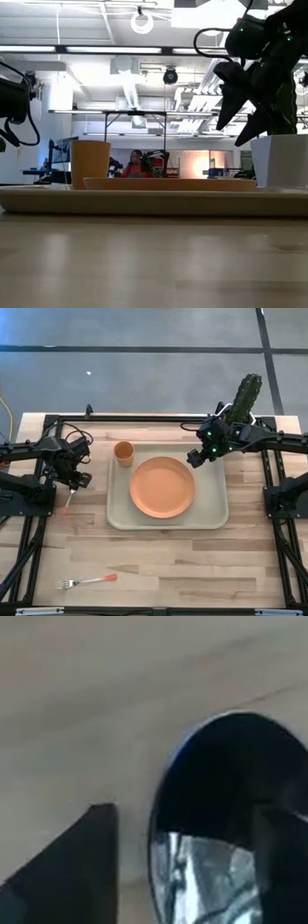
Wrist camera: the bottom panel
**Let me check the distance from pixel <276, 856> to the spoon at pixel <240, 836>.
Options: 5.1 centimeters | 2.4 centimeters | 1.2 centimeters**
1.2 centimeters

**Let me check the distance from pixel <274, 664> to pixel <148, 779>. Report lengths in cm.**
2.7 centimeters

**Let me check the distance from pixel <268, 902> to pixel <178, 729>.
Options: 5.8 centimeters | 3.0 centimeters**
3.0 centimeters

